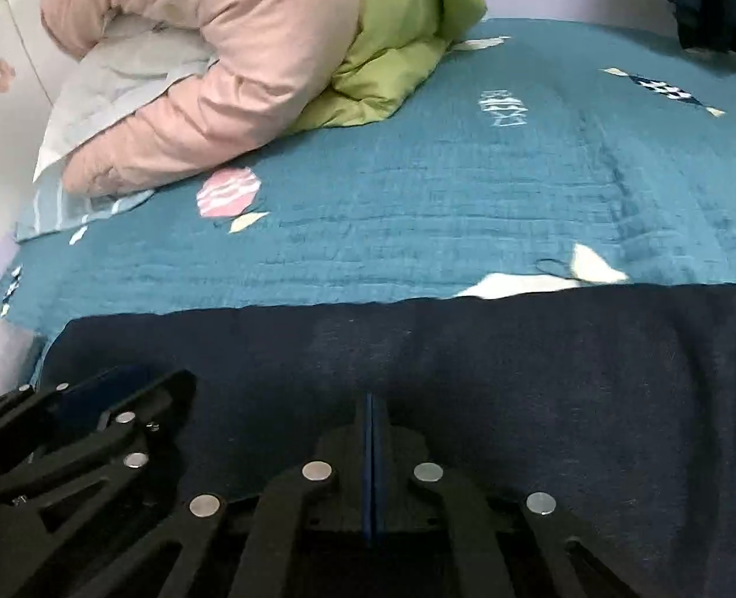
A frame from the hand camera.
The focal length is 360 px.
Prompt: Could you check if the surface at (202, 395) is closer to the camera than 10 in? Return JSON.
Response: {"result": true}

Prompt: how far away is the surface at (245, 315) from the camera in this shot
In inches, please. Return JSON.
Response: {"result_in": 7.5}

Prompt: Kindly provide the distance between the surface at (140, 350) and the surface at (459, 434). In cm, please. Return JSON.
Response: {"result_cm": 19.9}

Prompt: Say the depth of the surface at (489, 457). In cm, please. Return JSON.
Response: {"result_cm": 11.1}

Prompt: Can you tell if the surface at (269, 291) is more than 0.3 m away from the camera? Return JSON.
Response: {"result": false}

